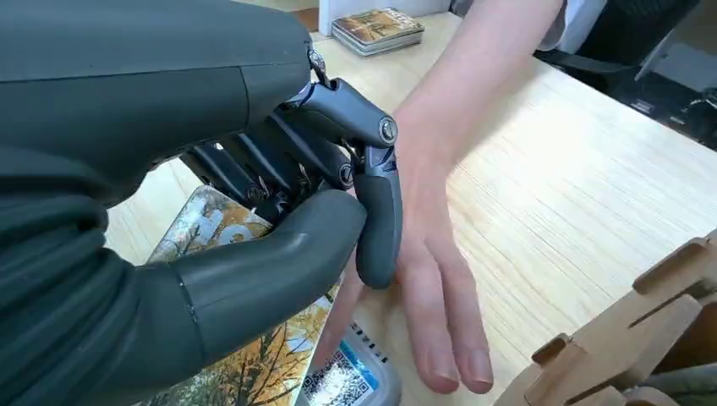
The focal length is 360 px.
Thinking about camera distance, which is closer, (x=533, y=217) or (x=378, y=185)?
(x=378, y=185)

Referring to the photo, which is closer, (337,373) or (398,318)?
(337,373)

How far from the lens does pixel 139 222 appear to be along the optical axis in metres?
0.206

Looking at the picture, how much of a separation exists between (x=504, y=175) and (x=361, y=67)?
0.175m

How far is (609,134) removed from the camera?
33.4 centimetres

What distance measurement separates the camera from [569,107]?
14.12 inches

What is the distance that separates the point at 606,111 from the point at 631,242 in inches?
7.00

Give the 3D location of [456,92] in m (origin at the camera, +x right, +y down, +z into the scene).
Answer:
(0.064, -0.079, 0.253)

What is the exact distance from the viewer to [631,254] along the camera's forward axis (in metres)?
0.238

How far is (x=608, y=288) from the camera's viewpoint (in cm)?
21.6

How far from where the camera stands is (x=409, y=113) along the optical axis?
9.49 inches

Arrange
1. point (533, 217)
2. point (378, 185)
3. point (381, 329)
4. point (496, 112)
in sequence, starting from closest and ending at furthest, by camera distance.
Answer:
point (378, 185) → point (381, 329) → point (533, 217) → point (496, 112)

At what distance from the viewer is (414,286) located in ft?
0.550

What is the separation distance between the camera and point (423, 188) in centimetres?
21.3

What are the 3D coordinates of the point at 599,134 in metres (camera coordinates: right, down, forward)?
(0.219, -0.066, 0.334)

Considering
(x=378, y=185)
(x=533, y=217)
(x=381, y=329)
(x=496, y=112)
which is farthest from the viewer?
(x=496, y=112)

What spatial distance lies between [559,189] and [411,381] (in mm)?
189

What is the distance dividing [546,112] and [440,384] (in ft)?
0.986

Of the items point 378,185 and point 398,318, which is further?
point 398,318

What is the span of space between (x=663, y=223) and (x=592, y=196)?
0.169ft

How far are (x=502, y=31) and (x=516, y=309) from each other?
0.683 feet

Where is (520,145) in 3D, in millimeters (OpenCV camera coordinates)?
(133, -51, 307)

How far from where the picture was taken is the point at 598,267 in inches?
8.91
